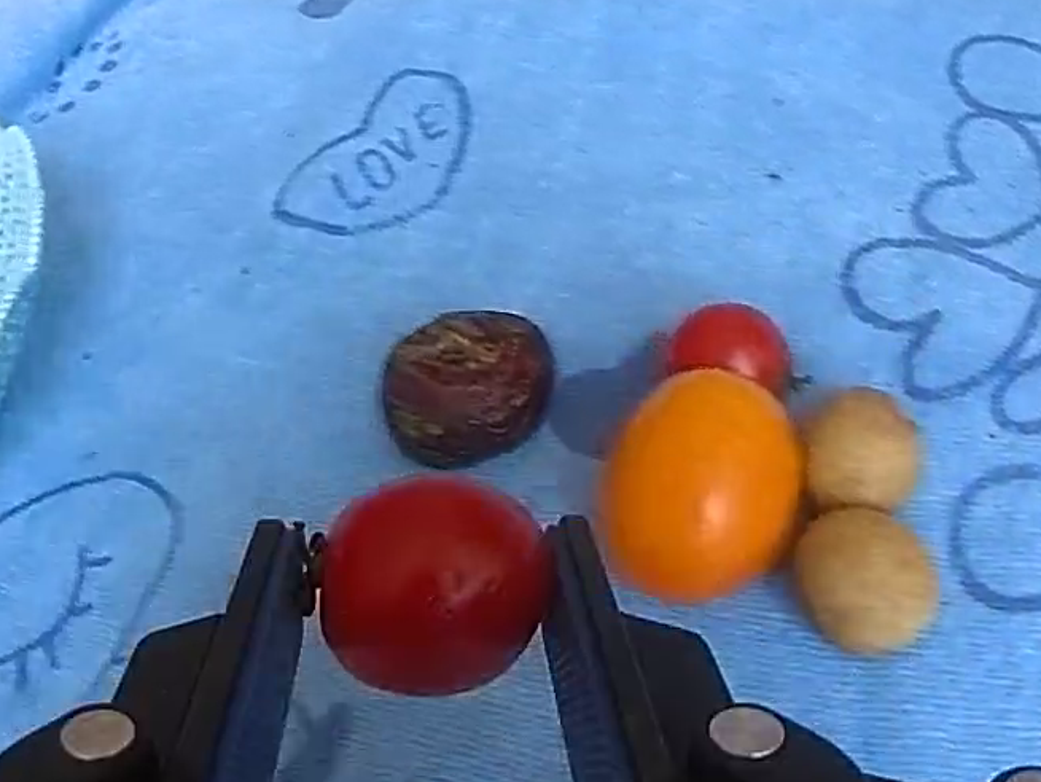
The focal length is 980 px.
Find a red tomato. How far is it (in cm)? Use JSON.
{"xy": [433, 566], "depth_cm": 10.7}
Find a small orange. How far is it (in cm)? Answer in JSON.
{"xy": [699, 494], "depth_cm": 16.6}
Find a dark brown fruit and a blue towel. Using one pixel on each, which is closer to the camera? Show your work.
Dark brown fruit: pixel (470, 386), depth ≈ 21.1 cm
Blue towel: pixel (928, 54), depth ≈ 27.0 cm
Compare the depths: 21.1 < 27.0
Closer to the camera: dark brown fruit
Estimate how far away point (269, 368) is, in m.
0.26
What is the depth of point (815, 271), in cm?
22.9
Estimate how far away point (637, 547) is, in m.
0.17
